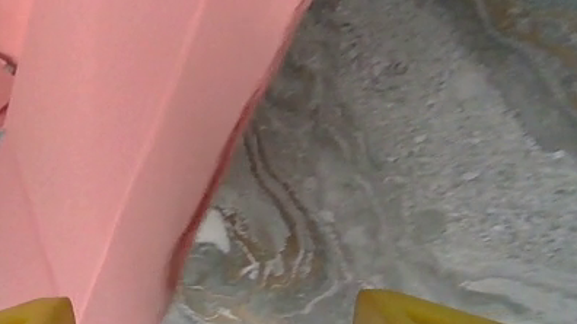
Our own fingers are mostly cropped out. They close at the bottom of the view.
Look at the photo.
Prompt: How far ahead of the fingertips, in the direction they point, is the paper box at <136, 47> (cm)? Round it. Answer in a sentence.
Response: The axial distance from the jaws to the paper box at <136, 47> is 6cm.

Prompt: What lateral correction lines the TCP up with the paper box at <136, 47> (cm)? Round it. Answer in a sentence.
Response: With respect to the gripper tips, the lateral displacement of the paper box at <136, 47> is 2cm to the left.

